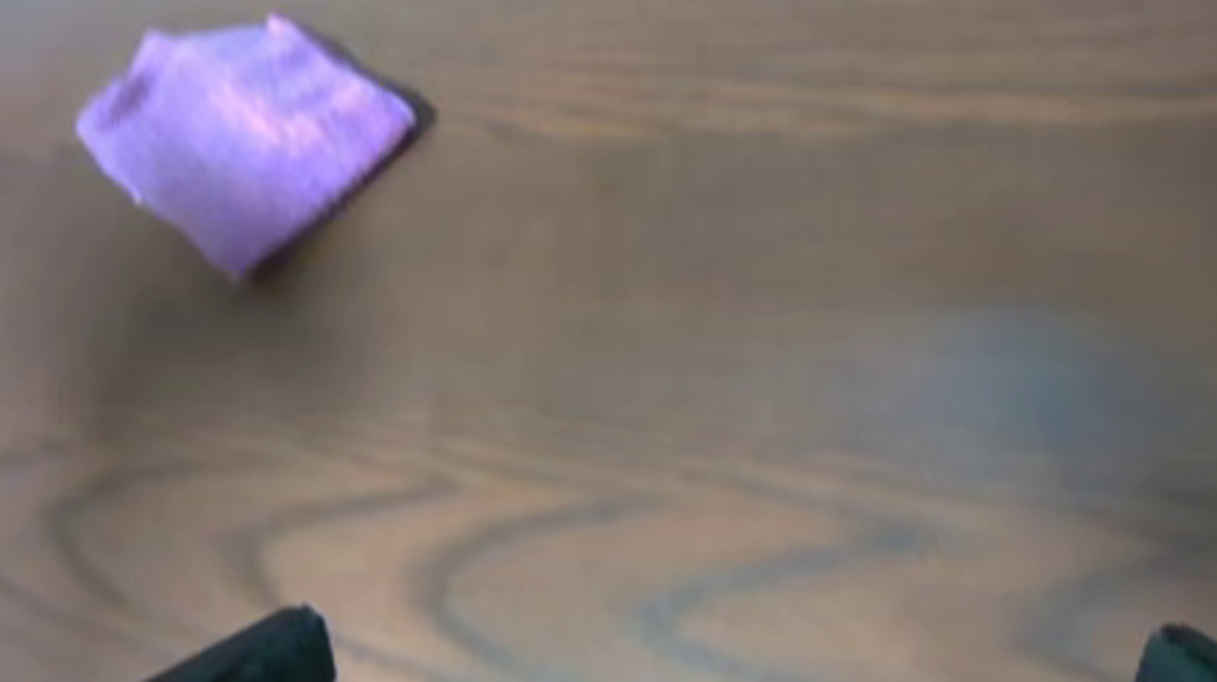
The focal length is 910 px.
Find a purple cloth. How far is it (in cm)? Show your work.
Location: (243, 126)
Opposite edges: (162, 216), (314, 42)
Size in the image = √((314 − 162)² + (216 − 42)²) = 231 px
Physical size ≈ 12.3 cm
Depth = focal length × physical size ÷ size in the image = 910 × 12.3 ÷ 231 = 48.5 cm
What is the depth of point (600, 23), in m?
0.48
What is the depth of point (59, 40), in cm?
60.1
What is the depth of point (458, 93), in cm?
48.4
